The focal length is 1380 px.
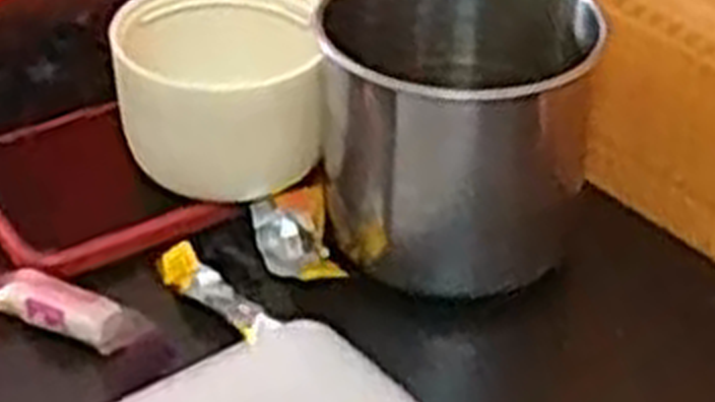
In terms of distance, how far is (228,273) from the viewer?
41.9 centimetres

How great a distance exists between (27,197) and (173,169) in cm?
5.9

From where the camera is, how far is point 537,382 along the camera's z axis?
421 millimetres

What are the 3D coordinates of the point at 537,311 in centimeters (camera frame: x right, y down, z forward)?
(5.5, 3.4, 41.9)

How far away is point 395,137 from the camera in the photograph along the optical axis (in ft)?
1.283

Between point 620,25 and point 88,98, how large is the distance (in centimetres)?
17.9

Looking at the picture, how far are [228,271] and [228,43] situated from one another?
8.2 cm

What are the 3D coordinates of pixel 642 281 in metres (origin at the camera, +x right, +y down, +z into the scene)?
(0.087, 0.025, 0.417)

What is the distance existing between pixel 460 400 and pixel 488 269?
0.041 meters

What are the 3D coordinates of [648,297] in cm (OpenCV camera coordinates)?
(8.9, 3.0, 41.7)

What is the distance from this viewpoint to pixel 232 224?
0.435 metres

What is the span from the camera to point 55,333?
15.70 inches

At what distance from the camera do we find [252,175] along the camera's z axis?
0.429 m

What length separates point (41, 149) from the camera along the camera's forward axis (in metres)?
0.464

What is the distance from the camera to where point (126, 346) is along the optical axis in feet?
1.276

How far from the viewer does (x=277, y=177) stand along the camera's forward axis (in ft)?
1.419

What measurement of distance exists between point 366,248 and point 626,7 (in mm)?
114
